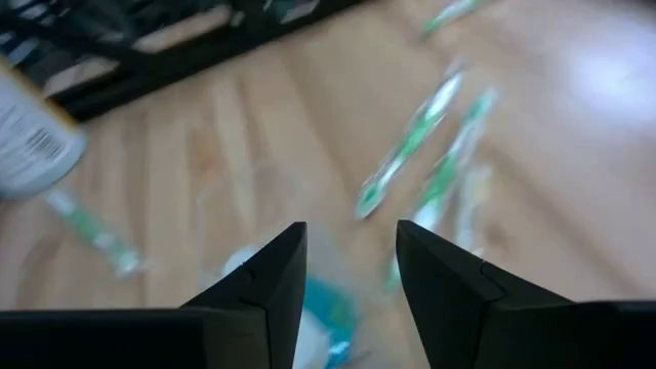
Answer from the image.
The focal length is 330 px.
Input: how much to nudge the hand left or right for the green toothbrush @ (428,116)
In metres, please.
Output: 0.081 to the right
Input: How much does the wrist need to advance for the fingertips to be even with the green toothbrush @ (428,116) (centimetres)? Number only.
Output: 20.3
